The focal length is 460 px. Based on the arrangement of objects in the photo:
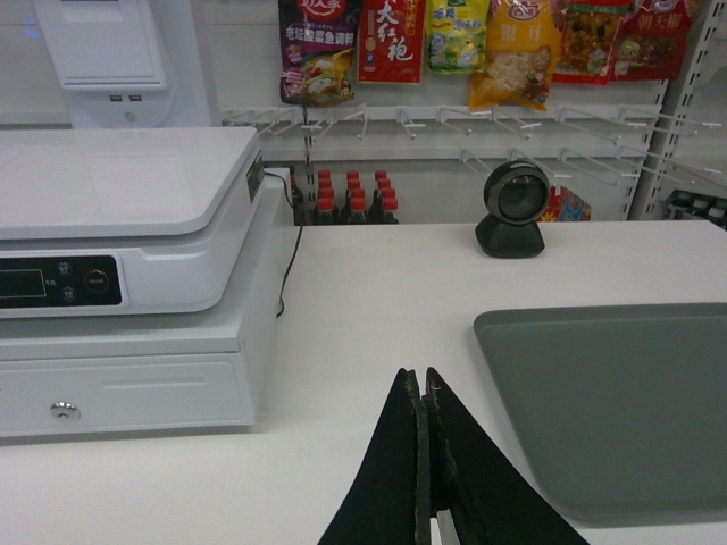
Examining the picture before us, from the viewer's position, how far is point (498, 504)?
0.065 m

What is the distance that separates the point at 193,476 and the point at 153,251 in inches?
7.00

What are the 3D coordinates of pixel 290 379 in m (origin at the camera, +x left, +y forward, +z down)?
(0.082, 0.450, 0.097)

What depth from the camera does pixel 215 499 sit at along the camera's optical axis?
1.114ft

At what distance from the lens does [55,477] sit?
1.160 feet

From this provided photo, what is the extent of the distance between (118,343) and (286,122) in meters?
0.875

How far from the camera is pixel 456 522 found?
0.076 metres

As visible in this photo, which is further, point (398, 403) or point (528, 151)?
point (528, 151)

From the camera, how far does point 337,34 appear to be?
0.976 meters

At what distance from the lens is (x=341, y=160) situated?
115.5 centimetres

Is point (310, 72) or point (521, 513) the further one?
point (310, 72)

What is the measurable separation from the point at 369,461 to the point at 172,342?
11.78 inches

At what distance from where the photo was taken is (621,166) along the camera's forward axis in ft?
3.985

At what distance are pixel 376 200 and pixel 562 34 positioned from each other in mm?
546

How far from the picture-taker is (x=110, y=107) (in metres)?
0.580

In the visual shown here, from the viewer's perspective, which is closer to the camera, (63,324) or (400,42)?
(63,324)

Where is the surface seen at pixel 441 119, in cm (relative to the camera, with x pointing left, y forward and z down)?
(-16.1, 110.8, -39.0)

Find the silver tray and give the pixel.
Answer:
[613,397]
